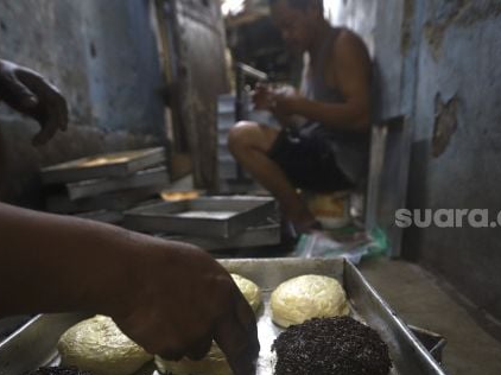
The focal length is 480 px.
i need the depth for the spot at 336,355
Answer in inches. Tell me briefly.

In camera coordinates, the spot at 336,355 has a depth of 15.4 inches.

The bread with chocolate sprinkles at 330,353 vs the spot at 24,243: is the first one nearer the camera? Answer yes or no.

No

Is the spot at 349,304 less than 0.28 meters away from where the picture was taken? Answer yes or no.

No

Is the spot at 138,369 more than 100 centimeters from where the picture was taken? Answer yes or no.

No

